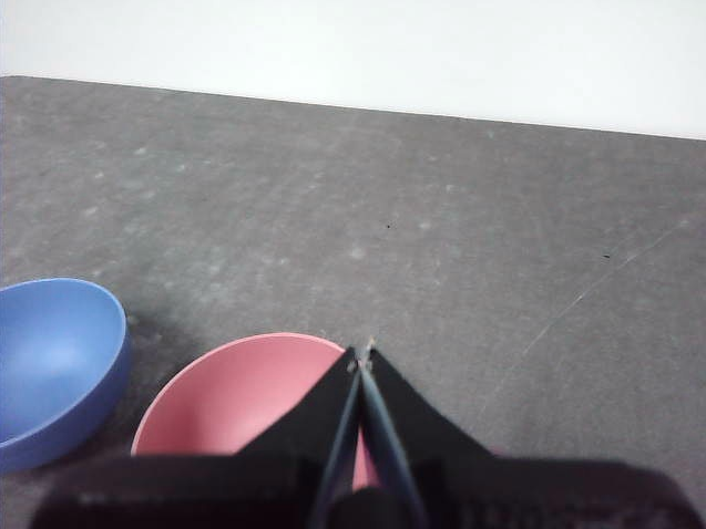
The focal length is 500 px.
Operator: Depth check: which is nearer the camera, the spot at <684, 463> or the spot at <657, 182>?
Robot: spot at <684, 463>
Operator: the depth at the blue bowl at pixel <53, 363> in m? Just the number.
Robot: 0.407
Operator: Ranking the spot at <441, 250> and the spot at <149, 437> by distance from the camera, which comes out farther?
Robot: spot at <441, 250>
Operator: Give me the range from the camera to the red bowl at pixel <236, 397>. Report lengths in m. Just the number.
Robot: 0.350
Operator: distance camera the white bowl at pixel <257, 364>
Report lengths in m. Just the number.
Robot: white bowl not found
